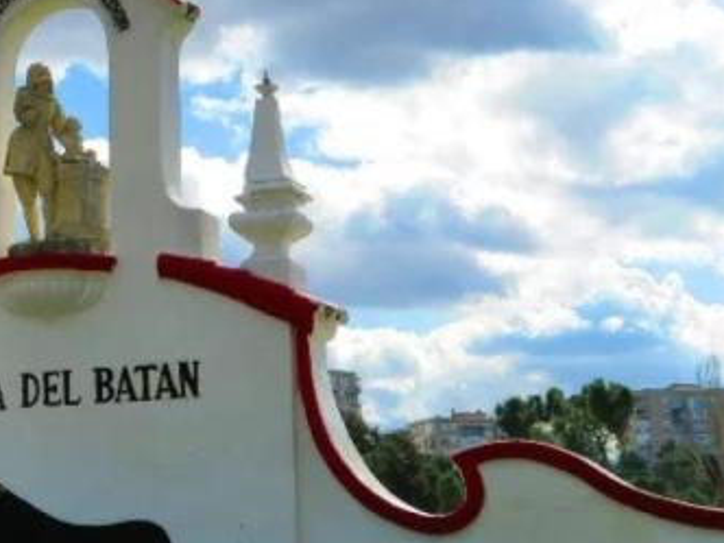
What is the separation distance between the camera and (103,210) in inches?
444

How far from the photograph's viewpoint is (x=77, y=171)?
36.7ft

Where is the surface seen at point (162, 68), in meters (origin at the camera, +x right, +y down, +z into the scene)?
(-1.29, -1.32, 11.18)

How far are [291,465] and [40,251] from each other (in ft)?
6.91

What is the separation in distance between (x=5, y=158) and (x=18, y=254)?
783 mm

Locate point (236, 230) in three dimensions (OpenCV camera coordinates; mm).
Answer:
(-786, -259, 10898)

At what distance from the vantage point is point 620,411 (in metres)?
54.9

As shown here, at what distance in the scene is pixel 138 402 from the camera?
10816 mm

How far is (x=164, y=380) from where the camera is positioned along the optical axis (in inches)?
425

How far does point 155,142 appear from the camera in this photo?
1105cm

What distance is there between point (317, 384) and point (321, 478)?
1.83ft

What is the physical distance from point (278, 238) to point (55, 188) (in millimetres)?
1530

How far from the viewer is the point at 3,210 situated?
11.5 m

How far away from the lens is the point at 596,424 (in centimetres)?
5373

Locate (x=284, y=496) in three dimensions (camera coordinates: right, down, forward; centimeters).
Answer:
(-47, 134, 1047)

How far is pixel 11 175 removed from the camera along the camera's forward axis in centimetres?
1125
